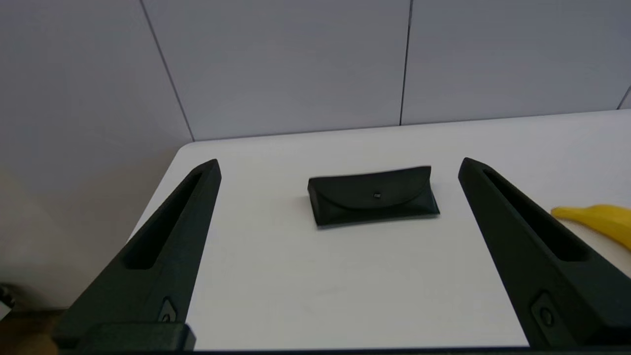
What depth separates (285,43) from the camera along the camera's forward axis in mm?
507

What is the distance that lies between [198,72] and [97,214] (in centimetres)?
48.5

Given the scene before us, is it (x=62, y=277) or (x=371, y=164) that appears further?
(x=62, y=277)

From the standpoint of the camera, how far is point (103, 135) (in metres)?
0.617

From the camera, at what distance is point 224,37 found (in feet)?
1.640

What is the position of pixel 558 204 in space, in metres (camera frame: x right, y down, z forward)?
(0.319, 0.030, 0.422)

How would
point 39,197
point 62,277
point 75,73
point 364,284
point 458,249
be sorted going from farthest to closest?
1. point 62,277
2. point 39,197
3. point 75,73
4. point 458,249
5. point 364,284

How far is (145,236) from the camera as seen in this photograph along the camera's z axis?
0.269 feet

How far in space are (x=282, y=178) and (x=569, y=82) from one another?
20.81 inches

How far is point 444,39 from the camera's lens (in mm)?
505

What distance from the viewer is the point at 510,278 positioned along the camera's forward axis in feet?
0.299

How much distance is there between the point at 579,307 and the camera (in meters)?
0.066

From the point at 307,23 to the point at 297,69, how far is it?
0.075 meters

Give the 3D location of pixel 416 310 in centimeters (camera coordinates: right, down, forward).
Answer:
(9.9, 13.2, 32.5)

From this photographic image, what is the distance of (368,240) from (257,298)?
14.9cm

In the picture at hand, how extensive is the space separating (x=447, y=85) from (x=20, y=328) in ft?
5.546

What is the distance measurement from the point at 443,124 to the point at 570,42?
0.227 m

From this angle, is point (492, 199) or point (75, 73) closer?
point (492, 199)

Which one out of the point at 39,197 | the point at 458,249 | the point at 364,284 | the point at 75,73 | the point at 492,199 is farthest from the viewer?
the point at 39,197

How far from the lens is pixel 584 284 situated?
69 millimetres

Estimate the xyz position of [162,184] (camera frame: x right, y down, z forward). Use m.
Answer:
(-0.262, 0.005, 0.527)

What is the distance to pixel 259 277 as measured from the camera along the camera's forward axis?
0.372m

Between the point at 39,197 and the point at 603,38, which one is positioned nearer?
the point at 603,38
